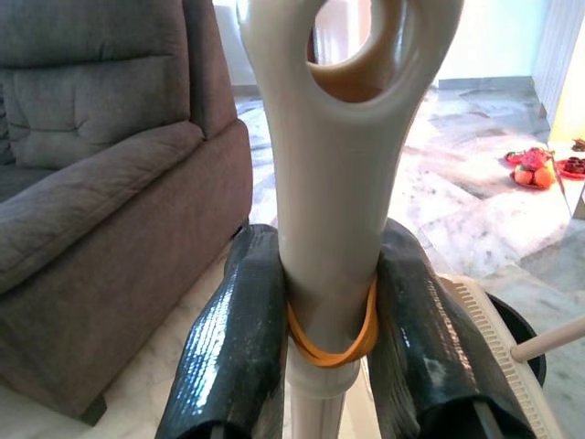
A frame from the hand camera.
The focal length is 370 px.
From where this photo was taken, how far away is the spot at pixel (521, 241) (millimetres)? Roughly is fine. Leave out the unit.
Answer: 1250
Estimate depth: the spot at pixel (175, 62). Answer in millimetres. Roughly is fine. Leave out the unit.
Answer: 975
Which has the larger depth value, the spot at pixel (74, 31) or the spot at pixel (337, 277)?
Answer: spot at pixel (74, 31)
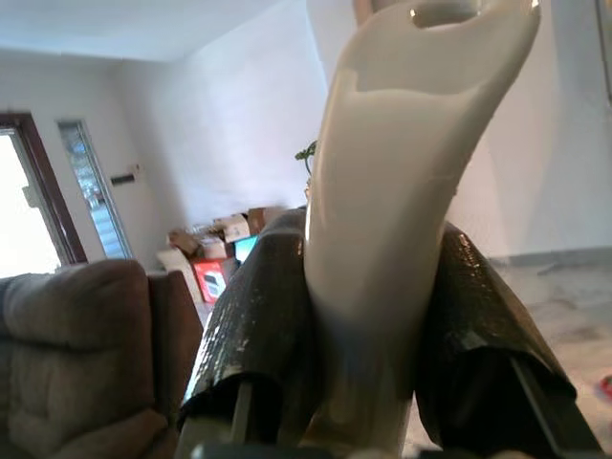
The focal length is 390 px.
From where this photo was taken, how far away is the spot at pixel (374, 424) (millimetres)? Roughly is fine. Leave out the unit.
Answer: 67
Estimate depth: the spot at pixel (360, 405). Answer in millimetres. Roughly is fine. Leave out the unit.
Answer: 66
